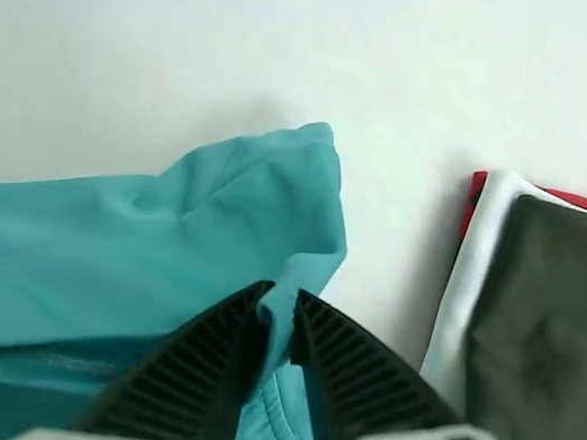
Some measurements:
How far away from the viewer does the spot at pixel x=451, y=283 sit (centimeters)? 21.2
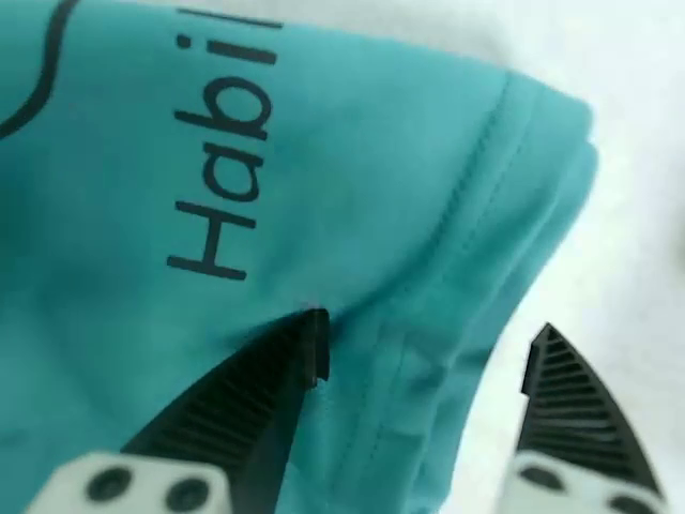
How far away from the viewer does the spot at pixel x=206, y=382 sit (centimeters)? 9.8
